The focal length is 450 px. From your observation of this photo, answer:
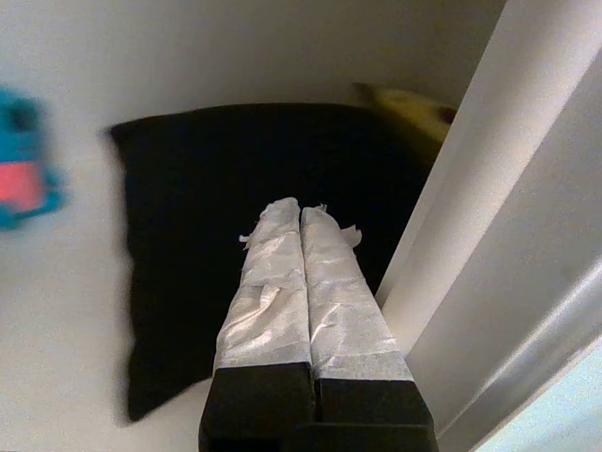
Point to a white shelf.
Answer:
(20,325)

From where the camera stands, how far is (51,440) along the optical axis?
0.34m

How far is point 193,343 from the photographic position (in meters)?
0.42

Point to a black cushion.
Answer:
(225,208)

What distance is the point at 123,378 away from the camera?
15.49 inches

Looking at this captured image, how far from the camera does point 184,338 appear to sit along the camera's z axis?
0.42 m

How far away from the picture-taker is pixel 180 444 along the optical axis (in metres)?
0.37

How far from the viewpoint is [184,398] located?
15.47 inches

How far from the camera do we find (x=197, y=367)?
410 mm

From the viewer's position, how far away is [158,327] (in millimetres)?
425
